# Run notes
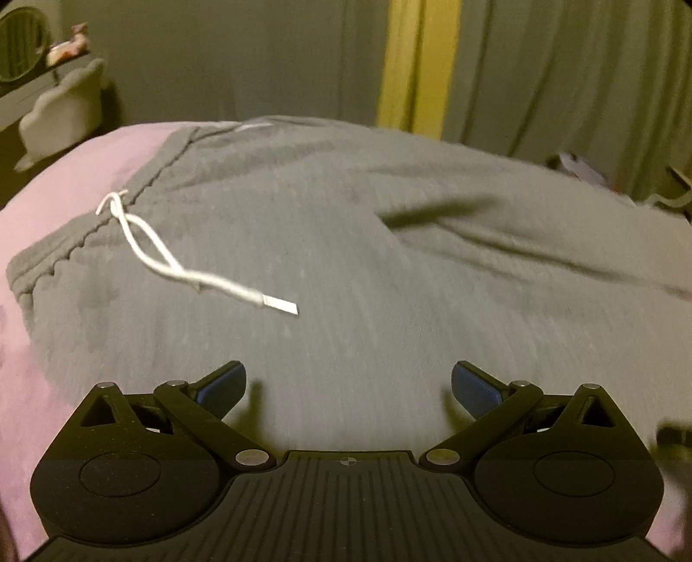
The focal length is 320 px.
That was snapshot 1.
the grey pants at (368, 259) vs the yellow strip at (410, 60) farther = The yellow strip
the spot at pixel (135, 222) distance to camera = 22.3 cm
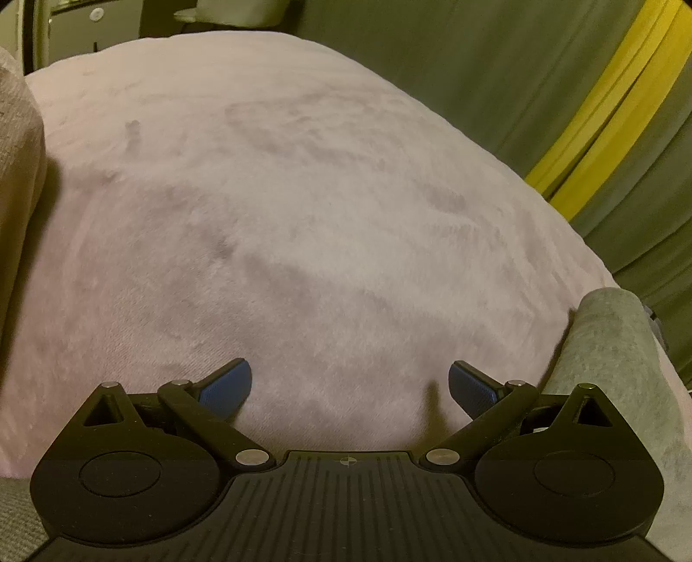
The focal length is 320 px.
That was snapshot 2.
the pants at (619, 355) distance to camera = 16.8 cm
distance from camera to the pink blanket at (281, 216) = 20.7 cm
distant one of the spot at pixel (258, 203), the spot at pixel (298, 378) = The spot at pixel (258, 203)
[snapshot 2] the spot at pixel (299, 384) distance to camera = 15.5 cm
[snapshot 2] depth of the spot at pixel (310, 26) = 100.8 cm
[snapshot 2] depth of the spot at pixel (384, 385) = 17.0 cm
